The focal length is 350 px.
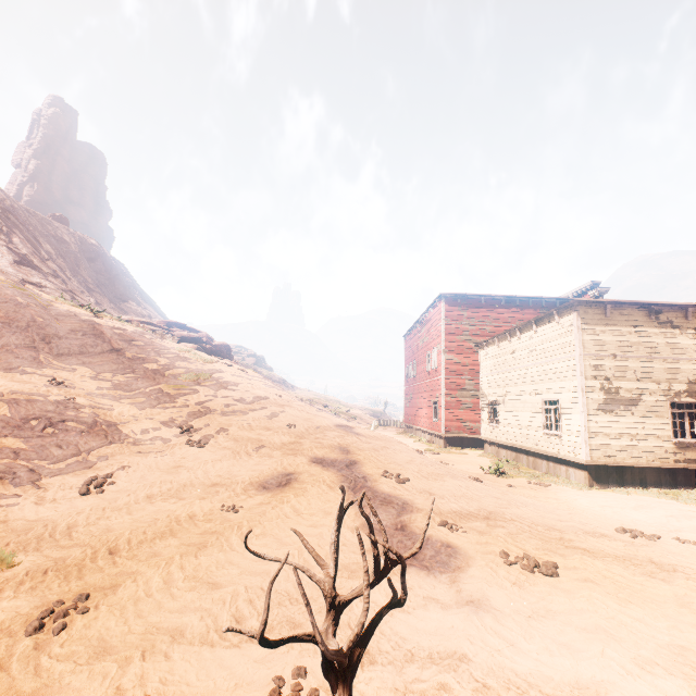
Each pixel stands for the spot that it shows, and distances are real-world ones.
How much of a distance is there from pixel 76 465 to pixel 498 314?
25365 millimetres

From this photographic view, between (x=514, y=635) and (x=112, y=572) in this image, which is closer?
(x=514, y=635)

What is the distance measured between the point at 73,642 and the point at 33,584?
1.60 m

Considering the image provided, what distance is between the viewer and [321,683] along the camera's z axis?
328 cm

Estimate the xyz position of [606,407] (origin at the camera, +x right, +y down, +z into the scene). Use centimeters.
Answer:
(990, 227, 1334)

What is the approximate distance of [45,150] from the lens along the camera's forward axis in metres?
66.8

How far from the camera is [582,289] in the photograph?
27906 millimetres

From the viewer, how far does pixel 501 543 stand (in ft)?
21.6

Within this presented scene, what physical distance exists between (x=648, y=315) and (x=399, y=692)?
16421mm

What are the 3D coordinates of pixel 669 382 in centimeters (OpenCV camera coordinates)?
(1250, 133, 1353)

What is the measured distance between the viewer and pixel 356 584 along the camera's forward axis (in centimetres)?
495

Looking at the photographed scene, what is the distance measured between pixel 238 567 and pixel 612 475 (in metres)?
14.0

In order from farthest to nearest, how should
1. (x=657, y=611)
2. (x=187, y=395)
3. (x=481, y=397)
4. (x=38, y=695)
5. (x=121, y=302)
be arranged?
1. (x=121, y=302)
2. (x=481, y=397)
3. (x=187, y=395)
4. (x=657, y=611)
5. (x=38, y=695)

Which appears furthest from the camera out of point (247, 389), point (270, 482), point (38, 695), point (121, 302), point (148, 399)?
point (121, 302)

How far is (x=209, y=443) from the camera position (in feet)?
33.9

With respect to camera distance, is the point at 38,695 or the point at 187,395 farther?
the point at 187,395

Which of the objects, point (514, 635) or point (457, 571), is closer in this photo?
point (514, 635)

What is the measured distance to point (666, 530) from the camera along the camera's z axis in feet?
28.1

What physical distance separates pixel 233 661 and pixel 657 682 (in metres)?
4.24

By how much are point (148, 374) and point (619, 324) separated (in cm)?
1908

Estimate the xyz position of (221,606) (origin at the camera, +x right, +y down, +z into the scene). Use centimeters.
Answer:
(-158, 323, 435)

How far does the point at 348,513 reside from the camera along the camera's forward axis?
24.0 ft

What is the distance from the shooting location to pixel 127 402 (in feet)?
38.7
